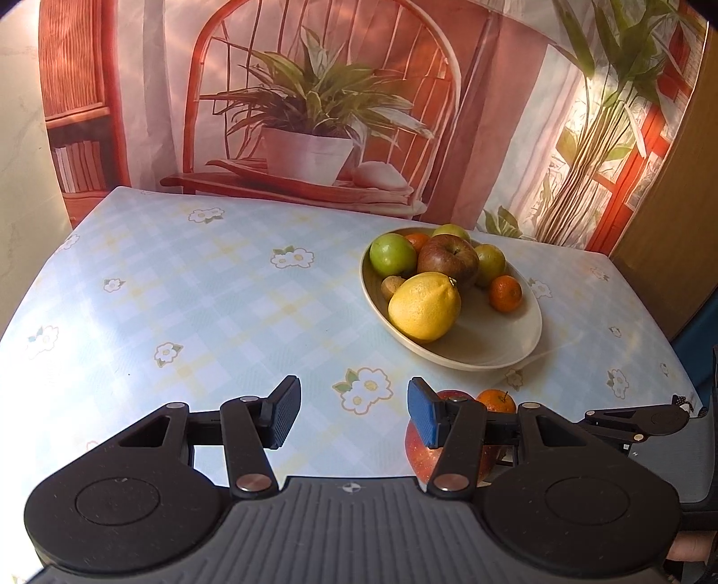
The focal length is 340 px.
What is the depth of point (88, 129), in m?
0.384
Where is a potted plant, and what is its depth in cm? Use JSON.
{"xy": [317, 108], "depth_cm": 42.4}
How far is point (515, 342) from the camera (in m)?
0.303
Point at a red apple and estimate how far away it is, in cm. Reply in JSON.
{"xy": [447, 254], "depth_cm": 29.1}
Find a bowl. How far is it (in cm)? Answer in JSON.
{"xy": [484, 339], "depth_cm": 30.3}
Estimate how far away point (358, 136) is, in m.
0.458
